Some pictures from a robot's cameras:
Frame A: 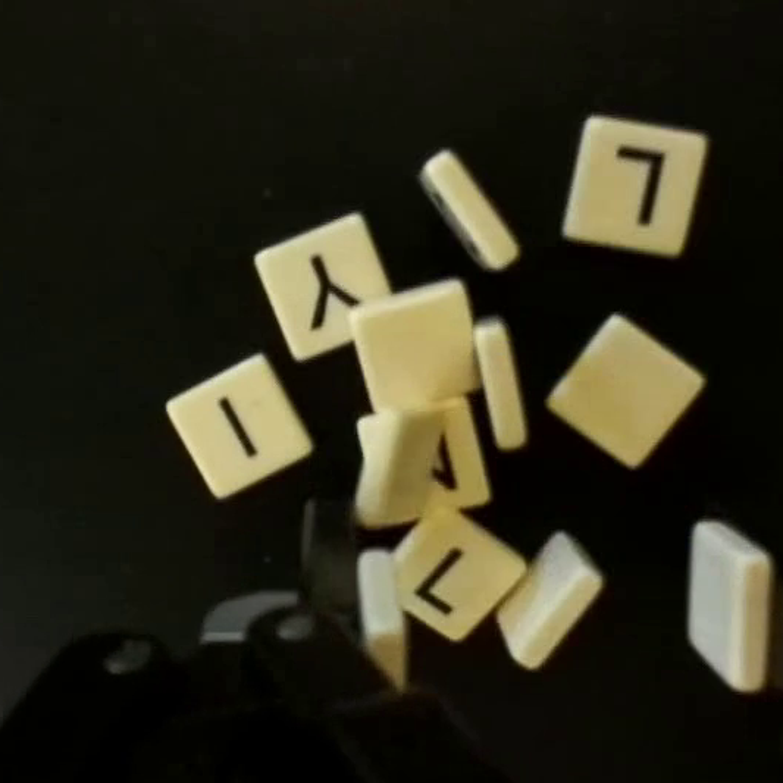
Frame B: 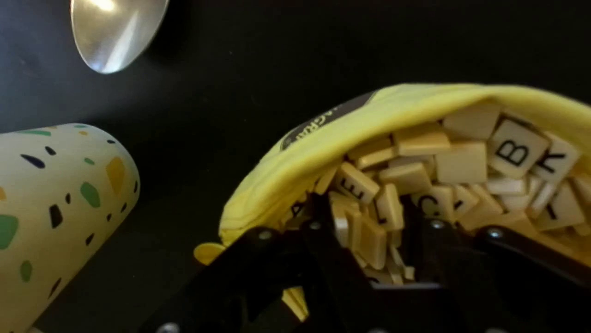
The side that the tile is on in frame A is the left.
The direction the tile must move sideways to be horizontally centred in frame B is left.
